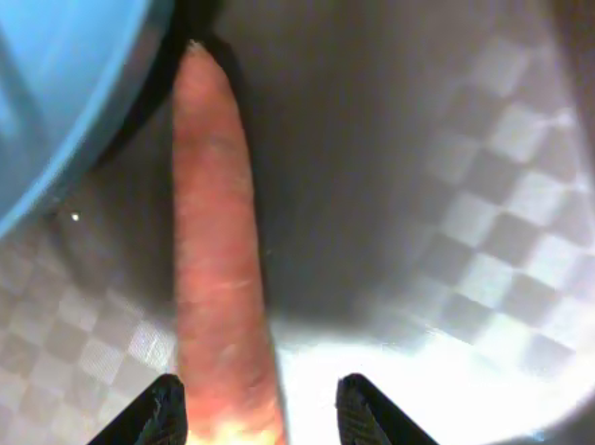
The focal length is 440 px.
<question>Would the hand remain short of the brown tray at (455, 202) following a 72 mm forward move along its axis? Reply YES or NO.</question>
<answer>NO.</answer>
<question>Within 40 mm, is the end effector aimed at the brown tray at (455, 202)? Reply YES or NO.</question>
<answer>NO.</answer>
<question>teleop check: sideways distance from claw to the orange carrot at (220, 242)? Answer in a sentence.</question>
<answer>The side-to-side move that centers the gripper on the orange carrot at (220, 242) is 8 mm left.</answer>
<question>Which direction, up or down in its own view, must the hand go to point right at the orange carrot at (220, 242)? Answer in a sentence.</question>
<answer>For pointing at the orange carrot at (220, 242), the required shift in the wrist image is up.</answer>
<question>Along the line the hand is pointing, how far ahead of the fingertips does the orange carrot at (220, 242) lie? Answer in a sentence.</question>
<answer>Measured along the approach axis, the fingertips are short of the orange carrot at (220, 242) by 22 mm.</answer>
